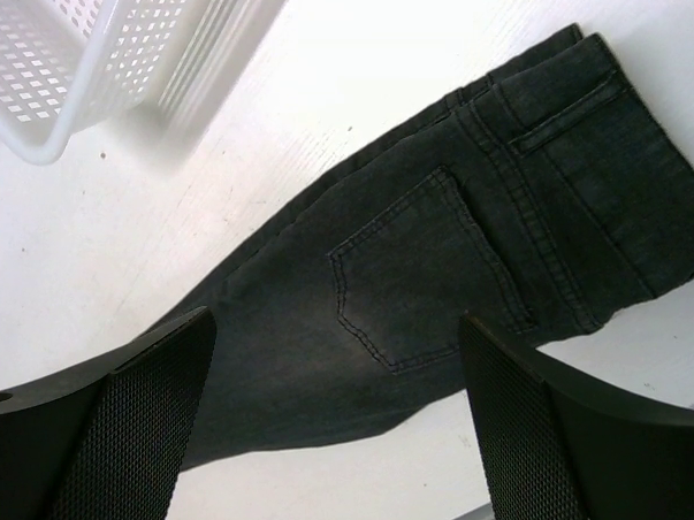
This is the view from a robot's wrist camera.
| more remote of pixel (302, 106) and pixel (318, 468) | Pixel (318, 468) |
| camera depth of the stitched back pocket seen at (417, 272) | 30.5 centimetres |
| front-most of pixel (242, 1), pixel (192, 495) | Pixel (242, 1) |
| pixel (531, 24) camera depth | 26.1 centimetres |
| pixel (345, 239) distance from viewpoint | 32.3 centimetres |
